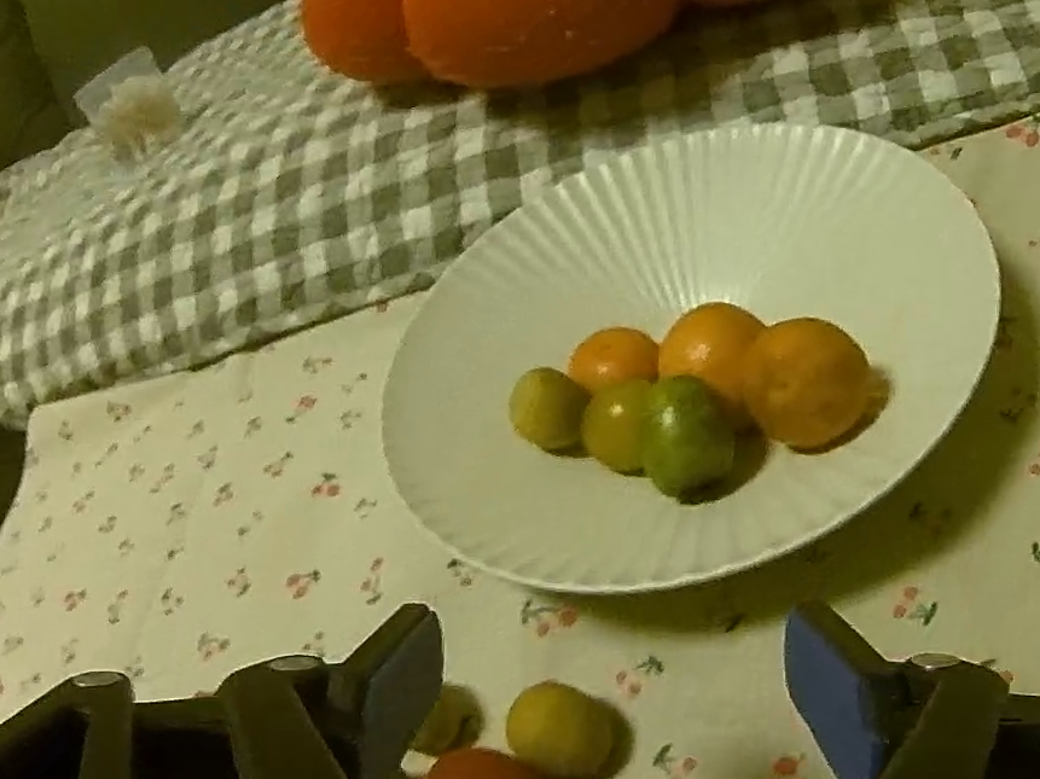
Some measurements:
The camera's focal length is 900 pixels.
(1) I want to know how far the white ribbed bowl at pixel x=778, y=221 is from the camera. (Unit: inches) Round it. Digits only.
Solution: 13
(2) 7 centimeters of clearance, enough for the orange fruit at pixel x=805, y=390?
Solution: Yep
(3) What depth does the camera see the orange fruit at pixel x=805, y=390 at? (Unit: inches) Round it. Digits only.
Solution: 10
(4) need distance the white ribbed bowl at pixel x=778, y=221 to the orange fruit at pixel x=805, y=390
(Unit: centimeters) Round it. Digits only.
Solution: 11
